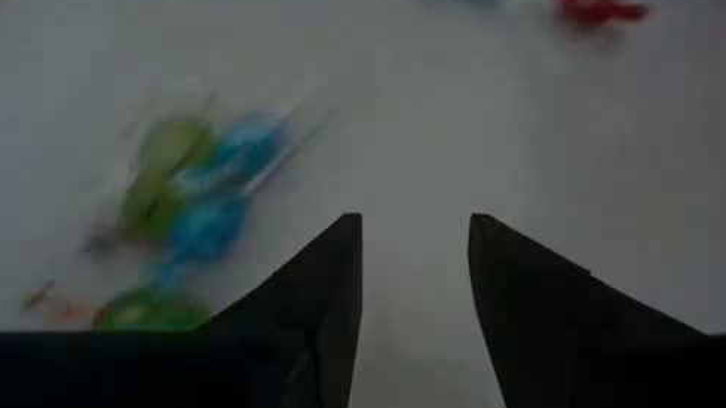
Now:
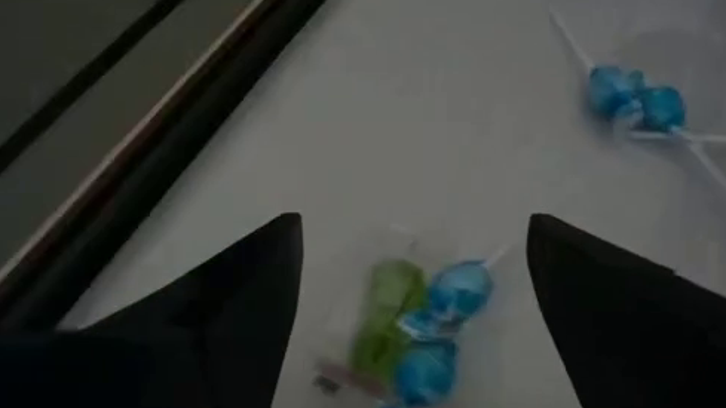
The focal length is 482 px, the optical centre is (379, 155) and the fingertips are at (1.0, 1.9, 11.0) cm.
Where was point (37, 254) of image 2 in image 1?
out of view
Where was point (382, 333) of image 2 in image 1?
[155, 190]
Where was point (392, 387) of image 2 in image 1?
[168, 244]
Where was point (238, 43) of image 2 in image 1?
out of view
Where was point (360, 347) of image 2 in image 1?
[128, 207]
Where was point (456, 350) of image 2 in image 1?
[244, 202]
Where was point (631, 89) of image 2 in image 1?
out of view
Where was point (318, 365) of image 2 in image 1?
[94, 227]
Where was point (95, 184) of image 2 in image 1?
out of view
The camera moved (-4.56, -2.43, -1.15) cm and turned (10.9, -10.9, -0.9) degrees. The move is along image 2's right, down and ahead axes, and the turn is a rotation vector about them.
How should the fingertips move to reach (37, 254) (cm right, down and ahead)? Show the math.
Match in image 1: out of view, so can't triangulate
Depth by eye ~ 19.5 cm
Right of the camera ~ -14.0 cm
Down from the camera ~ 4.1 cm
From the fingertips = (right, down, depth) - fingertips = (-14.0, 4.1, 19.5) - (1.0, 1.9, 11.0) = (-15.0, 2.2, 8.5) cm
Between the fingers? no
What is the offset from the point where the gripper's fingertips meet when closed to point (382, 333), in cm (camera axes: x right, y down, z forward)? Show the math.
Match in image 1: (155, 190)
Lens distortion: small
Without the rotation = (155, 190) rotated by (-10.9, 10.9, 0.9) degrees = (253, 277)
Shift in x = 253 - 382 = -129 px
Pixels from centre = 253 - 379 = -126 px
Depth = (focal length * move right - pixels from centre * move ahead) / shift = (482 * (-4.56) - (-126) * (-1.15)) / (-129) = (-2197.92 - 144.9) / (-129) = -2342.82 / (-129) = 18.2 cm
Right of the camera = (x - centre x) * depth / focal length = (382 - 379) * 18.2 / 482 = 0.1 cm
Down from the camera = (y - centre y) * depth / focal length = (333 - 155) * 18.2 / 482 = 6.7 cm
From the fingertips = (right, down, depth) - fingertips = (0.1, 6.7, 18.2) - (1.0, 1.9, 11.0) = (-0.9, 4.8, 7.2) cm
Between the fingers? no
